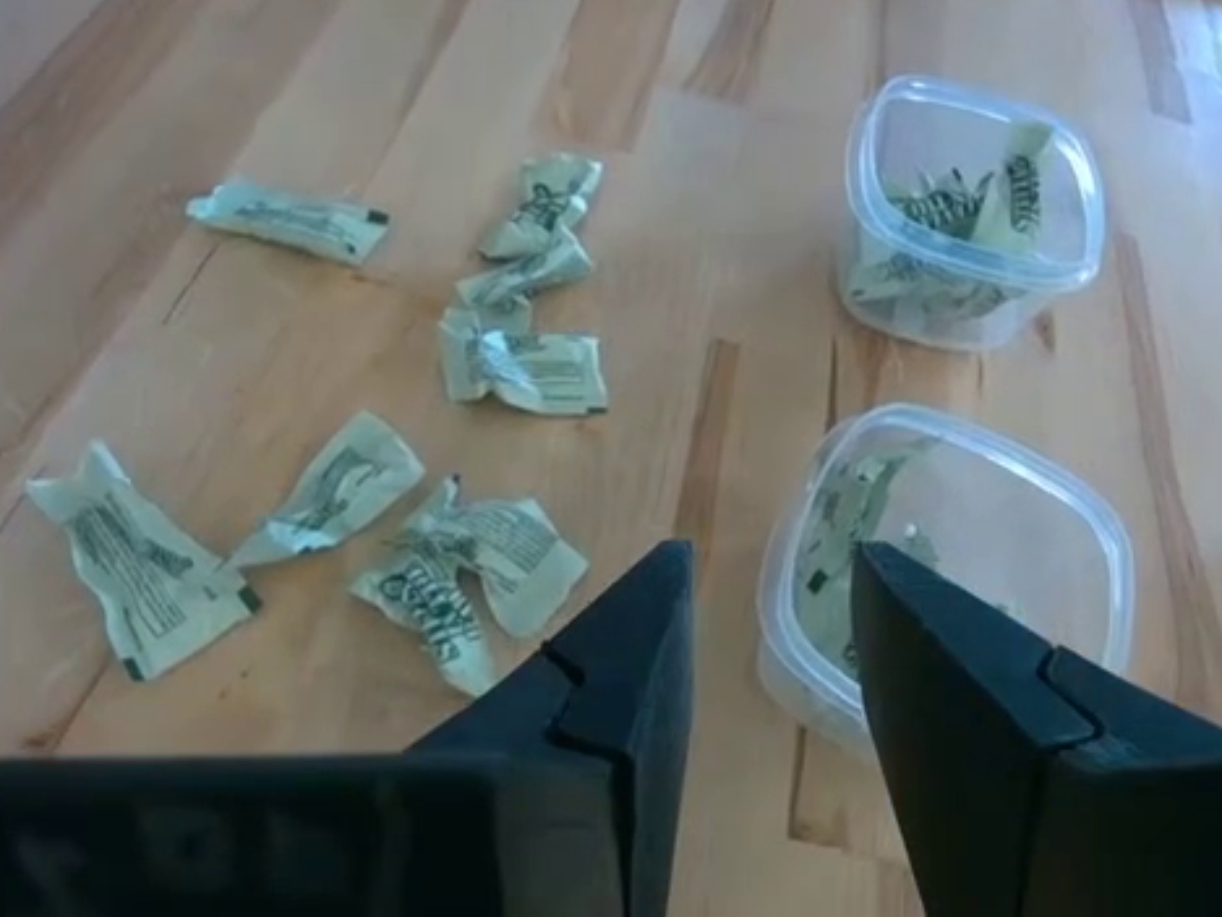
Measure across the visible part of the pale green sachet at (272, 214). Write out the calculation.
Real size ≈ 6.1 cm
Edge pixels: (202, 197), (377, 240)
Size in pixels = sqrt((377 - 202)^2 + (240 - 197)^2) = 180 px
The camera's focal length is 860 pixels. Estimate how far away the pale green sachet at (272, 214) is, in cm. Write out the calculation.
Depth = focal length * real size / size in pixels = 860 * 6.1 / 180 = 29.1 cm
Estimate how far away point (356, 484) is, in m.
0.23
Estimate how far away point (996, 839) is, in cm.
6.7
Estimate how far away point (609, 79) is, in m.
0.36
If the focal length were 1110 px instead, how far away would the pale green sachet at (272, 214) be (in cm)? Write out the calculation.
Depth = focal length * real size / size in pixels = 1110 * 6.1 / 180 = 37.6 cm
